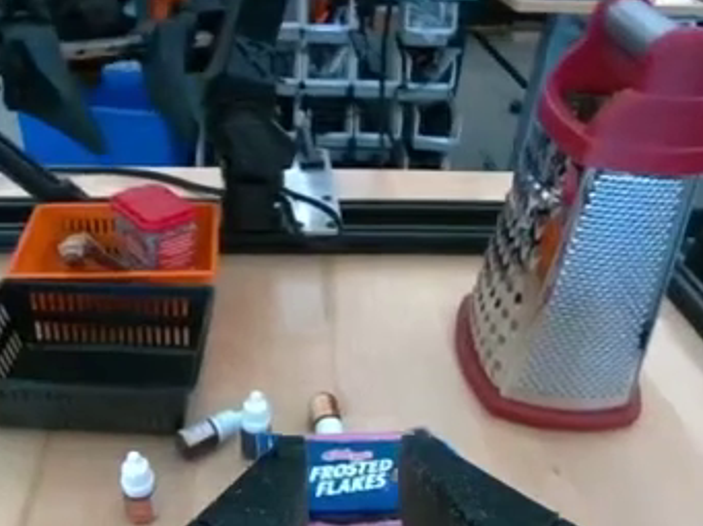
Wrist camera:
Q1. To get to the black basket near (79,353) in this view, which way must the blue carton near (349,458) slide, left or right? Format: JSON
A1. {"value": "left"}

Q2. To end up at the blue carton near (349,458), does the black basket near (79,353) have to move farther from the camera or closer to it? Format: JSON
A2. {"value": "closer"}

Q3. Considering only the image's vertical axis, to reach the blue carton near (349,458), which way does the black basket near (79,353) need to move? Format: JSON
A3. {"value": "down"}

